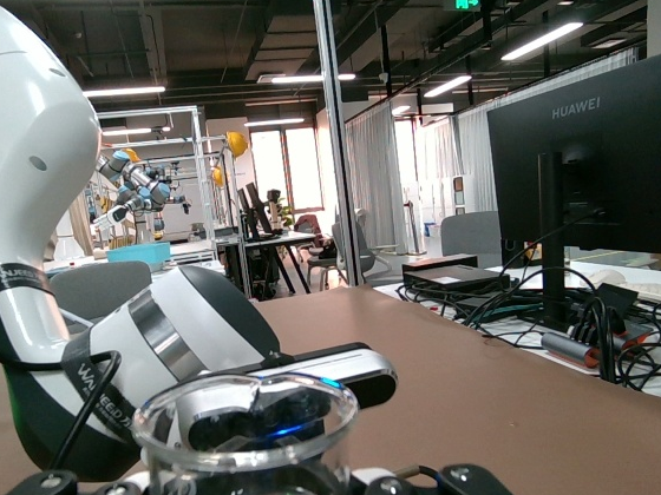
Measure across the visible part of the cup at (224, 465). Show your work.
Real size ≈ 4.7 cm
Opposite edges: (149, 465), (347, 465)
Size in the image = 347 − 149 = 198 px
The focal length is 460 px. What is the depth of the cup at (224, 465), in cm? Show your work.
Depth = focal length × real size / size in the image = 460 × 4.7 / 198 = 10.9 cm
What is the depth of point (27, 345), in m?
0.337
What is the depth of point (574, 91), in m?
0.843
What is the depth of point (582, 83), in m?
0.821
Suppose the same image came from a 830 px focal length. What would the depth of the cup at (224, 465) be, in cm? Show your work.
Depth = focal length × real size / size in the image = 830 × 4.7 / 198 = 19.7 cm
